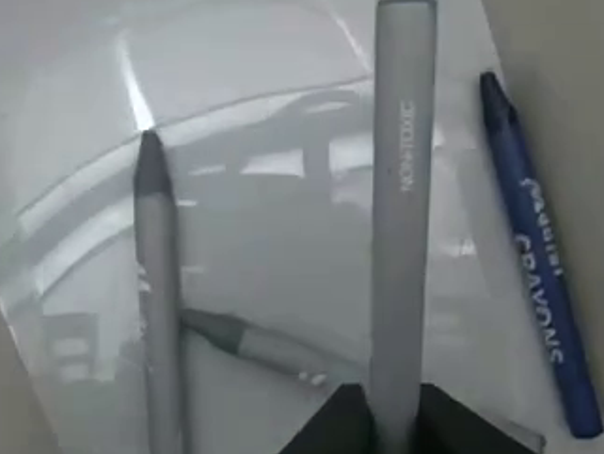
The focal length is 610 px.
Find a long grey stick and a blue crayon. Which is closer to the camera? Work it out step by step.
Long grey stick: at (403, 210), depth ≈ 8.0 cm
Blue crayon: at (540, 257), depth ≈ 14.0 cm
Comparison: 8.0 < 14.0
Closer: long grey stick
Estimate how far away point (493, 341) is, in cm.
14.2
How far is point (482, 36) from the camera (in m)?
0.136
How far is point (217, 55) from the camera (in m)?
0.129
